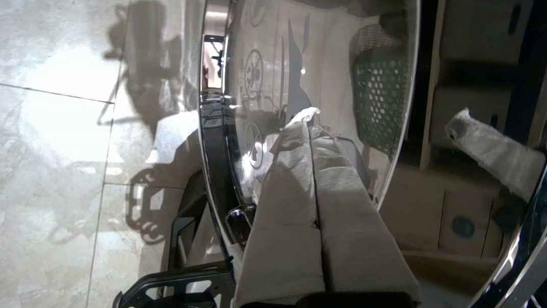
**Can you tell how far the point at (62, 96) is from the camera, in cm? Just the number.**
78.1

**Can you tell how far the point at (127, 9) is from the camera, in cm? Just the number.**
80.0

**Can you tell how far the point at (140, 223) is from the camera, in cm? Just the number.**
92.0

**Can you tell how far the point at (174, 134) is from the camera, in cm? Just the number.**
90.8

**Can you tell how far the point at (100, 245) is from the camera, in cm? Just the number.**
88.6

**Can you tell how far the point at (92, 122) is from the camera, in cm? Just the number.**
81.9

